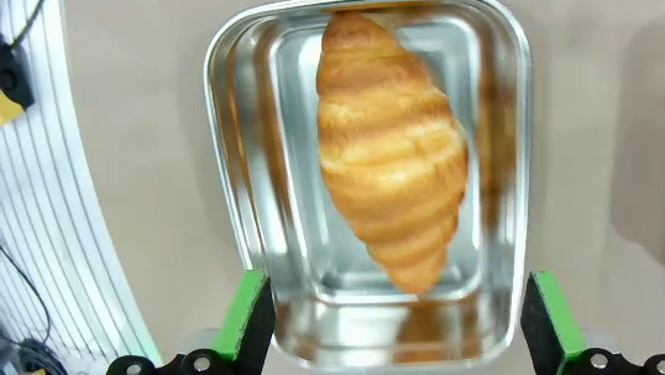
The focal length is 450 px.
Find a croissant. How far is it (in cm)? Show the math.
Position in the image: (391, 166)
Edges: (319, 154), (466, 151)
Span in pixels = √((466 - 319)² + (154 - 151)²) = 147 px
Real span ≈ 6.5 cm
Depth = focal length · real span / span in pixels = 450 · 6.5 / 147 = 19.9 cm
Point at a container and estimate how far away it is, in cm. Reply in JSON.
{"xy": [223, 159], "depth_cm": 17.7}
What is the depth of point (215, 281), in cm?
27.0
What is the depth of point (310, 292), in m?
0.26
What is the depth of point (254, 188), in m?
0.21
